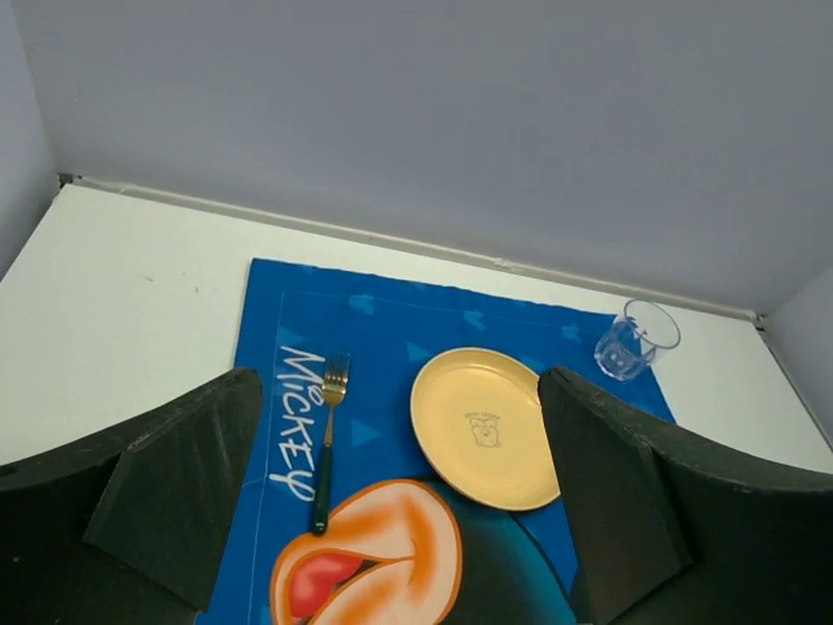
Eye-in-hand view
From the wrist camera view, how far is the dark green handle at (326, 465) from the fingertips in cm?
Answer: 37.1
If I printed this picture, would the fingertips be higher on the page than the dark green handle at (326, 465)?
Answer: yes
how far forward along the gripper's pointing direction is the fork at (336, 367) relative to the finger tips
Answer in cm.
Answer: 23.3
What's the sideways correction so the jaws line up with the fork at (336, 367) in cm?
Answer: 8.6 left
